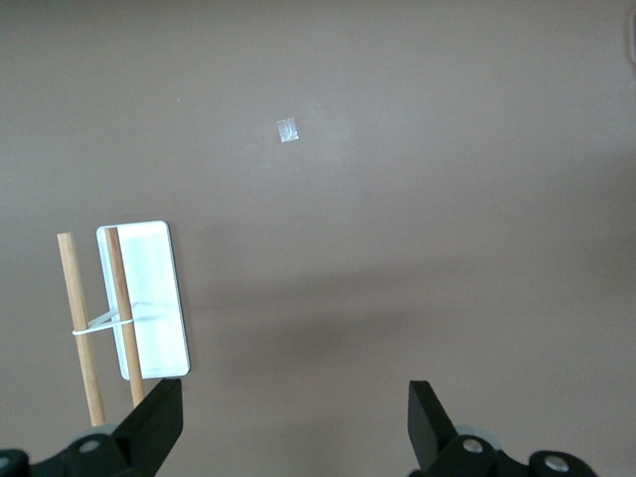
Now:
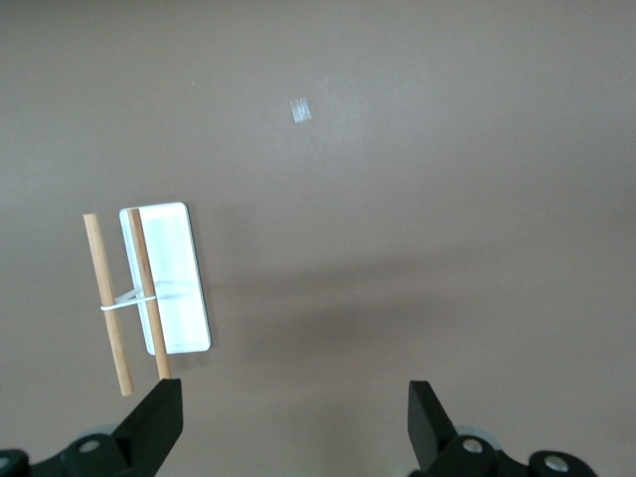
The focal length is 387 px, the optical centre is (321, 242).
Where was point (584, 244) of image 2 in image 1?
[568, 268]
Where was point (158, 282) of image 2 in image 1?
[135, 303]
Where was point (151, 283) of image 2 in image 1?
[128, 306]
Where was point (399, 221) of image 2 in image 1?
[386, 242]
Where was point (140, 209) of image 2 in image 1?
[119, 227]
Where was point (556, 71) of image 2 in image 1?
[538, 98]
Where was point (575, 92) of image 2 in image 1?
[557, 120]
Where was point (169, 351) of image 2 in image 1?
[145, 376]
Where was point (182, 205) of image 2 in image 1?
[163, 223]
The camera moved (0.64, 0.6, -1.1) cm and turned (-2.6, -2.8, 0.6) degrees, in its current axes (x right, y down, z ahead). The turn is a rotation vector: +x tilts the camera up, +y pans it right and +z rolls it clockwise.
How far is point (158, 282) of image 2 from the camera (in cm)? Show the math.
Same point in image 1: (135, 303)
Lens distortion: small
Corrected for the turn = (135, 303) rotated by (2.6, 2.8, -0.6) degrees = (159, 286)
Disparity in y = 286 - 282 = 4 px, too small to triangulate
Estimated depth: about 60.3 cm
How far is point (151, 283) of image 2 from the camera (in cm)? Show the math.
Same point in image 1: (128, 306)
Lens distortion: small
Corrected for the turn = (128, 306) rotated by (2.6, 2.8, -0.6) degrees = (153, 289)
Disparity in y = 289 - 283 = 6 px, too small to triangulate
Estimated depth: about 49.9 cm
